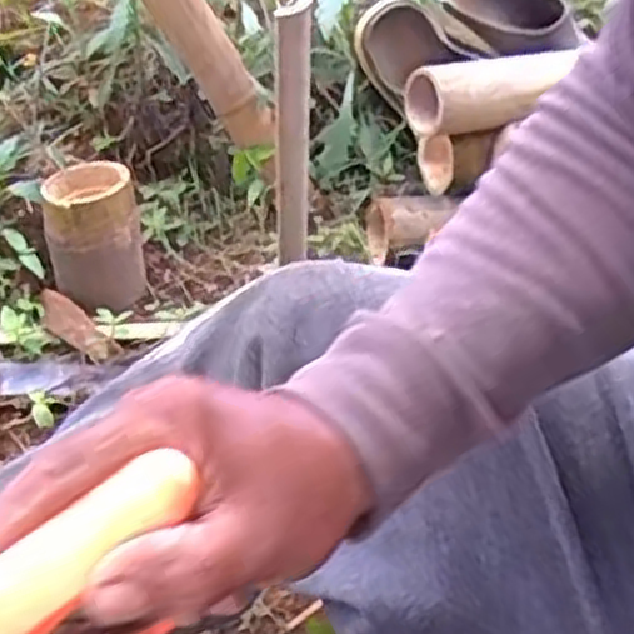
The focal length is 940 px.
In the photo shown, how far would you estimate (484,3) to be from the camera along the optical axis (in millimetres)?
1052

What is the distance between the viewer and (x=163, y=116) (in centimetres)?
99.9

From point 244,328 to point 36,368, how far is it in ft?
1.176

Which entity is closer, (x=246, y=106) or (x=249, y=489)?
(x=249, y=489)

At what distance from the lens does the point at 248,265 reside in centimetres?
95.7

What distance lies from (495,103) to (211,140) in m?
0.290

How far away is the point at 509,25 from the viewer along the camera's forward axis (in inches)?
42.07

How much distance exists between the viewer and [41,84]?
37.62 inches

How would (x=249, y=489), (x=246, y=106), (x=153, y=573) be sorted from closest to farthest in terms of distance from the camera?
(x=153, y=573) → (x=249, y=489) → (x=246, y=106)

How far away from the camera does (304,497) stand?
313 millimetres

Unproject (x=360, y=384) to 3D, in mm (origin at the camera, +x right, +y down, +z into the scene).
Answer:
(14, 24, 347)

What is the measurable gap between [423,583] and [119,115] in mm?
710

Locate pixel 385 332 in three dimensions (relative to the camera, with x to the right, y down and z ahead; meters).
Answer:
(0.024, 0.006, 0.367)

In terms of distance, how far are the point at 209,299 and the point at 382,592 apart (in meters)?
0.514

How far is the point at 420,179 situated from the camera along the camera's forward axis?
101.9cm

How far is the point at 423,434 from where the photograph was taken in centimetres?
34.9

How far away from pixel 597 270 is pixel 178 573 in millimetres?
194

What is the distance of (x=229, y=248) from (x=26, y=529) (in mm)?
694

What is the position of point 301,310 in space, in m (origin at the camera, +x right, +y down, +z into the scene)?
(-0.009, -0.003, 0.501)

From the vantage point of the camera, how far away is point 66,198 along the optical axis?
855 millimetres

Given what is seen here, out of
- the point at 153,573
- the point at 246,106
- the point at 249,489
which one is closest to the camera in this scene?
the point at 153,573
